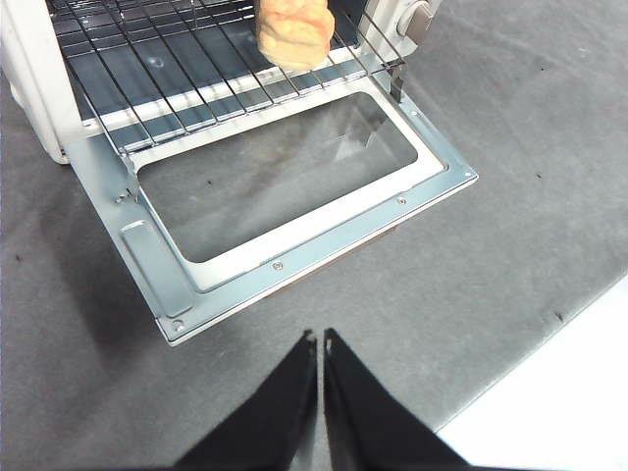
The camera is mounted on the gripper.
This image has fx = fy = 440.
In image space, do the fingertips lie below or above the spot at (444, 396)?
Above.

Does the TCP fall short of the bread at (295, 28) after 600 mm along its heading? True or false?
False.

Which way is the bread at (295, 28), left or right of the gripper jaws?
Left.

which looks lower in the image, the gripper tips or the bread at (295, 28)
The gripper tips.

